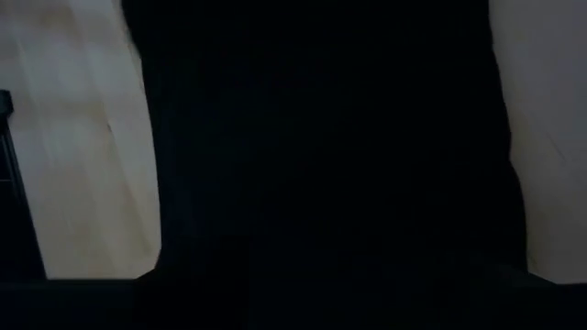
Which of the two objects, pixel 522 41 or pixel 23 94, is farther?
pixel 23 94

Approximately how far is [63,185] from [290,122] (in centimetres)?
22.3

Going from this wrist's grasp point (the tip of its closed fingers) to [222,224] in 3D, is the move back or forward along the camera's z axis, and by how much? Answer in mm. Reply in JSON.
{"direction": "forward", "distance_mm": 72}

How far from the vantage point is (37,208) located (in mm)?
272

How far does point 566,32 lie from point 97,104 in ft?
0.94

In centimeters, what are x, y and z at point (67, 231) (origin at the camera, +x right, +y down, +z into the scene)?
(-19.6, 5.6, 25.2)

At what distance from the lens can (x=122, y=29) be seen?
22.0cm

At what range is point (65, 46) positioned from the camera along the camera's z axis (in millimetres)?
253

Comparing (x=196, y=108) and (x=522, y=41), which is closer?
(x=522, y=41)

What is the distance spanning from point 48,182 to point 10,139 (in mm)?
79

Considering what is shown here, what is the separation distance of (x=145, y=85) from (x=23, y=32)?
0.18 meters

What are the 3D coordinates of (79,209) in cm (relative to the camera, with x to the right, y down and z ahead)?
(-18.1, 3.6, 24.5)

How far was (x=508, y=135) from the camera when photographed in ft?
0.38

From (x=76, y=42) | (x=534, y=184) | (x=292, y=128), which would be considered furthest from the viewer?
(x=76, y=42)

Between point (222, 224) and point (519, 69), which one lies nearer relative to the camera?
point (519, 69)

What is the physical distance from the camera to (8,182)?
0.945 ft

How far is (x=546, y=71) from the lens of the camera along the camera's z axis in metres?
0.11

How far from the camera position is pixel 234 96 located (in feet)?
0.58

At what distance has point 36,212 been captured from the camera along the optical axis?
0.27m

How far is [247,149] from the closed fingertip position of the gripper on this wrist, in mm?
79

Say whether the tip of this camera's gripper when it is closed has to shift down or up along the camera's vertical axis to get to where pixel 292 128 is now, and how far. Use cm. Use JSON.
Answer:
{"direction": "up", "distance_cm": 3.8}

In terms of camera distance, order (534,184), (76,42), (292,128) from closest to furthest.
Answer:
(534,184) → (292,128) → (76,42)

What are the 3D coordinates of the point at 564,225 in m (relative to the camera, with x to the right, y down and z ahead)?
(0.099, 0.022, 0.108)

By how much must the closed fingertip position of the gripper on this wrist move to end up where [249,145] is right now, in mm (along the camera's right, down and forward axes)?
(-37, -30, 62)

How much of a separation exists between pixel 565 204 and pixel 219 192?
163mm

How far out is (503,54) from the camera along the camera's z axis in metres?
0.12

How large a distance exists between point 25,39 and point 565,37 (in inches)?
15.88
